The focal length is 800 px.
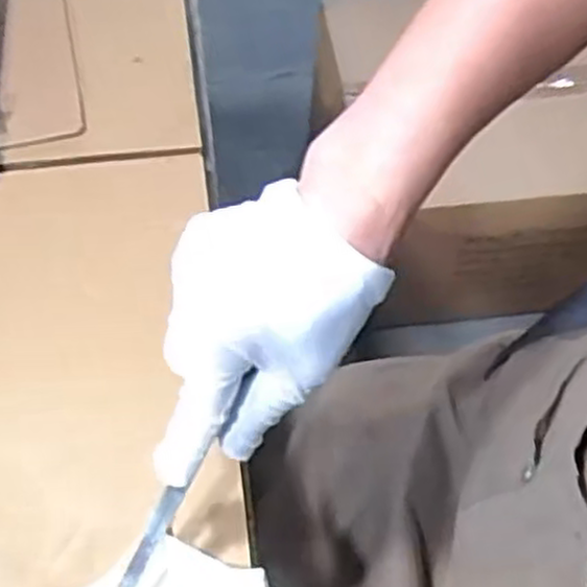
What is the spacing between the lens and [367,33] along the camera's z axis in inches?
48.14

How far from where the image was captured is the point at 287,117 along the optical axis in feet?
5.059

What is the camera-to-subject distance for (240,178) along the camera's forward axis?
1.530m

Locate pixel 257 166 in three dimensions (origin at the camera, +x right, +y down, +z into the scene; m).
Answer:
(-0.070, -0.245, 1.533)

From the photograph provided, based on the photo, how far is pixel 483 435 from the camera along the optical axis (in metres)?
0.467

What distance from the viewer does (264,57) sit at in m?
1.781

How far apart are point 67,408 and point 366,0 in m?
0.989

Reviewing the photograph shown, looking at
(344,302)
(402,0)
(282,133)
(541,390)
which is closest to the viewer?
(344,302)

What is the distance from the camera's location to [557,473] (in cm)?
36.0

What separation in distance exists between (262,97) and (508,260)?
2.469ft

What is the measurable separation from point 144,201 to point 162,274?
68mm

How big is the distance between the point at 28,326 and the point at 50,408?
5.8 centimetres

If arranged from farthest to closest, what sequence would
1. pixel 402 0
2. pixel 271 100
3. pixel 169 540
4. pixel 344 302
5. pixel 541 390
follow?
pixel 271 100, pixel 402 0, pixel 541 390, pixel 169 540, pixel 344 302

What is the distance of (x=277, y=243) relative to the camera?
0.338 meters

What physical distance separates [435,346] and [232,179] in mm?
495

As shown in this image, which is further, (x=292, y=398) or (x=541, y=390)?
(x=541, y=390)

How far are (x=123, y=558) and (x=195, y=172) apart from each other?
26.1 cm

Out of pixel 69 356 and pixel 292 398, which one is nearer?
pixel 292 398

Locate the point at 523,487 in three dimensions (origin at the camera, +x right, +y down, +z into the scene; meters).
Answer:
(0.105, 0.088, 0.378)

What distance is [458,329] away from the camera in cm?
137.2

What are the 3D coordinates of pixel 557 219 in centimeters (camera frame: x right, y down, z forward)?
(37.0, -10.4, 113.6)

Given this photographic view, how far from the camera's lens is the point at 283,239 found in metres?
0.339

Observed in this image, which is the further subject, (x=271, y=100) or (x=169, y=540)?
(x=271, y=100)
